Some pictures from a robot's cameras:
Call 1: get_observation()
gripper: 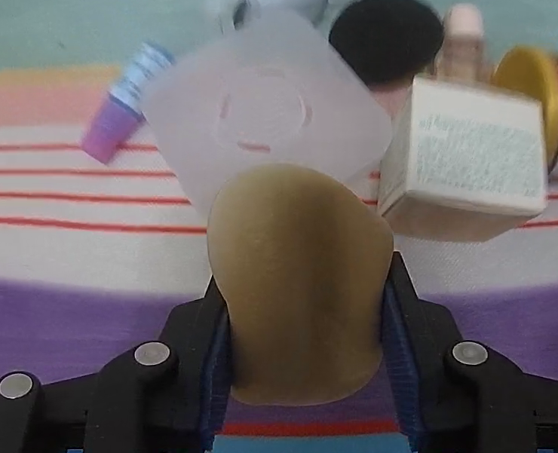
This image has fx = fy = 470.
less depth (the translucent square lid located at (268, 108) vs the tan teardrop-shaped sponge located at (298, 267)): the tan teardrop-shaped sponge
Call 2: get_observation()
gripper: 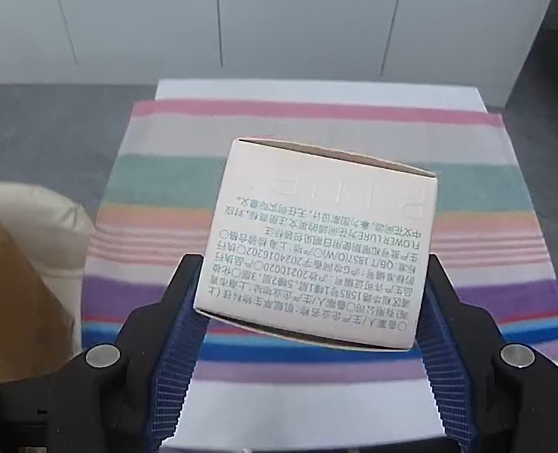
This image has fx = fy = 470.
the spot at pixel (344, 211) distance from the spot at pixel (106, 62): 1.366 meters
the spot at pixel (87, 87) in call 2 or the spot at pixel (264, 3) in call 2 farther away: the spot at pixel (87, 87) in call 2
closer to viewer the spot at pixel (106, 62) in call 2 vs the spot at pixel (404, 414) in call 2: the spot at pixel (404, 414) in call 2
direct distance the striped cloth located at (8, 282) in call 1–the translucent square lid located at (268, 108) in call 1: 0.138 meters
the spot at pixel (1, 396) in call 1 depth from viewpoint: 0.070 meters
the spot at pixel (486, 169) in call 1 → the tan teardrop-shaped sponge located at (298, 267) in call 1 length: 0.075 meters
